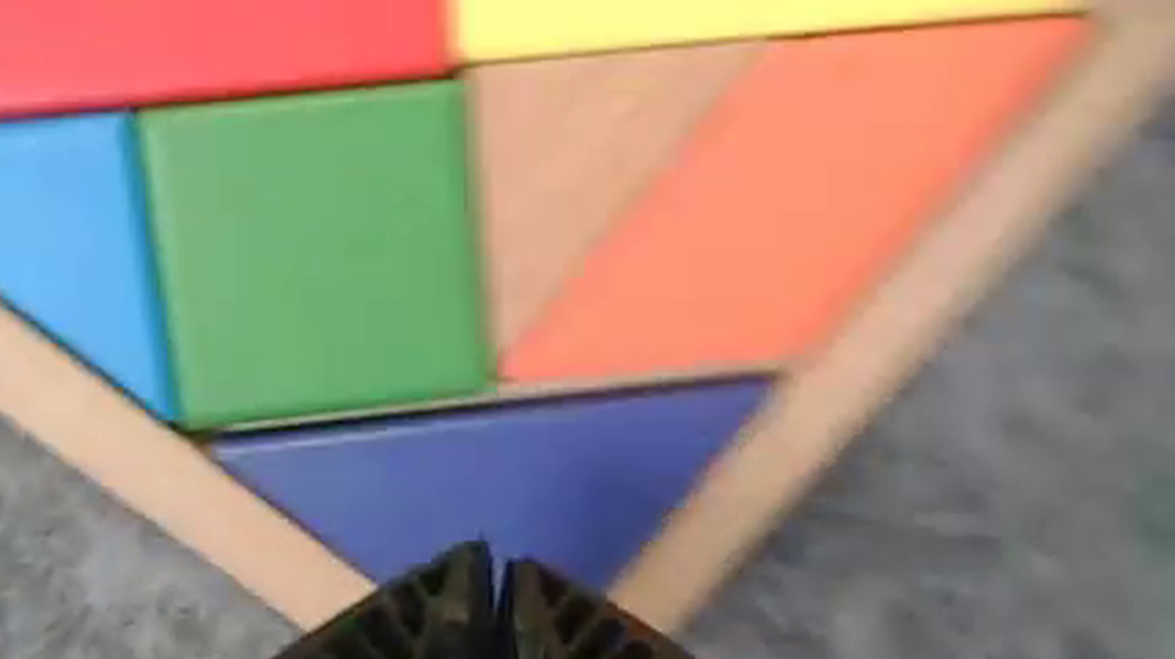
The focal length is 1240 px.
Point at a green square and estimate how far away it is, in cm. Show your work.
Position in the image: (317, 237)
Edge pixels: (298, 97), (337, 411)
Size in pixels = √((337 − 298)² + (411 − 97)²) = 316 px
Physical size ≈ 3.6 cm
Depth = focal length × physical size ÷ size in pixels = 1240 × 3.6 ÷ 316 = 14.1 cm
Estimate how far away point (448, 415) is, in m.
0.148
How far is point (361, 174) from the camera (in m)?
0.139
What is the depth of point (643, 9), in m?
0.137
